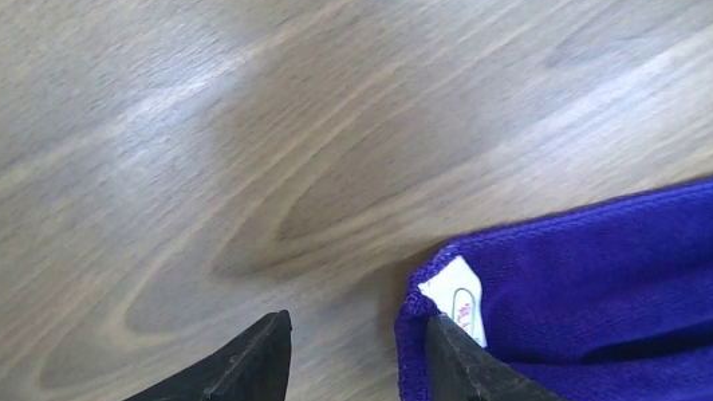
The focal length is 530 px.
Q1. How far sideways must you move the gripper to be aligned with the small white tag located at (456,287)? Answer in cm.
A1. right: 3.1

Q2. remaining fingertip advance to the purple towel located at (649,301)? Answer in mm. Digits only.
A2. 23

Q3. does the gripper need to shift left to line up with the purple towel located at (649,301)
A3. no

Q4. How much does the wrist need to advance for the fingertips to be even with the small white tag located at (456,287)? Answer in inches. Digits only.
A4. 0.8

